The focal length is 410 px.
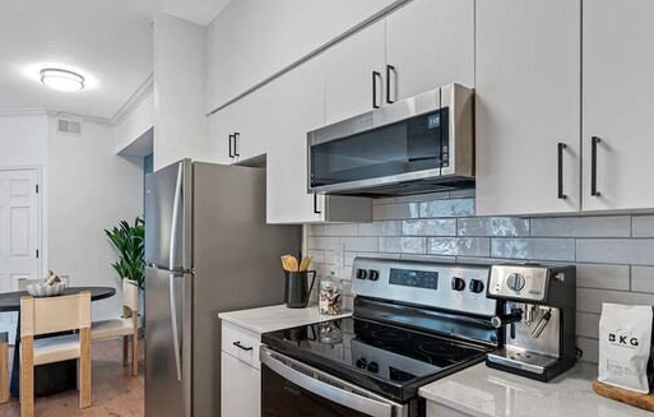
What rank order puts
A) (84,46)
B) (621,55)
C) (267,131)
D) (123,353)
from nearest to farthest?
(621,55)
(267,131)
(84,46)
(123,353)

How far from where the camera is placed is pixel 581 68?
110 cm

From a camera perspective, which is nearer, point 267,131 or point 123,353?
point 267,131

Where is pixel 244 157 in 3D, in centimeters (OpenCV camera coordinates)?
(-50, -30, 249)

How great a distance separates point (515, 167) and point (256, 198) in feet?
4.63

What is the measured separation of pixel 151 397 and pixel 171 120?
1.76 meters

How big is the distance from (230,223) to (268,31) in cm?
108

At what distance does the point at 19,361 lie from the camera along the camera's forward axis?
9.66 feet

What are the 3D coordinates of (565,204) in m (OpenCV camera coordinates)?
(0.62, -0.01, 1.12)

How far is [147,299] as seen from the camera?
2434 millimetres

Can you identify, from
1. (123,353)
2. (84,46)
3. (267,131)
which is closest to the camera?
(267,131)

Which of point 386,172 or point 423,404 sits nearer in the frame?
point 423,404

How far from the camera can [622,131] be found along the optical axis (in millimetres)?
1030

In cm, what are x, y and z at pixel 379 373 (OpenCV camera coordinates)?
(15, 48, 119)

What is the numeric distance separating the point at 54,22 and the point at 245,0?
1.49 m

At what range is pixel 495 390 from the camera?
109cm

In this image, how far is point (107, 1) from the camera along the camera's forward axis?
2.68 metres

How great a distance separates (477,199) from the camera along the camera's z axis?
132 centimetres

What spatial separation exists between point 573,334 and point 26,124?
5.94 m

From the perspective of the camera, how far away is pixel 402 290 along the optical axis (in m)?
1.78

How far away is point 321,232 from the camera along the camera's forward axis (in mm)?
2403

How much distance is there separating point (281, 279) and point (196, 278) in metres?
0.51

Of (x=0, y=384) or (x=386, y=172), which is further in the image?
(x=0, y=384)
